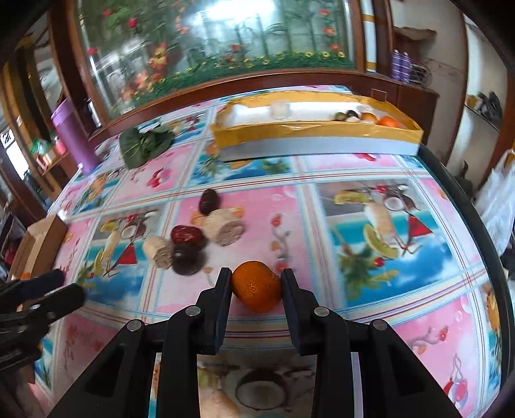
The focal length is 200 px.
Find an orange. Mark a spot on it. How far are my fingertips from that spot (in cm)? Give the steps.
Where the fingertips would meet: at (256, 276), depth ≈ 12.9 cm
Orange: at (256, 287), depth ≈ 10.5 cm
Ahead = object depth − fingertip depth = 10.5 − 12.9 = -2.4 cm
Right of the fingertips ≈ 0.0 cm
Down from the fingertips ≈ 0.0 cm
Total distance = √(ahead² + right² + down²) = √((-2.4)² + 0.0² + 0.0²) = 2.4 cm
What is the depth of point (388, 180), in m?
0.184
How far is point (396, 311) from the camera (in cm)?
10.3
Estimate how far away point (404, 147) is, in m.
0.200
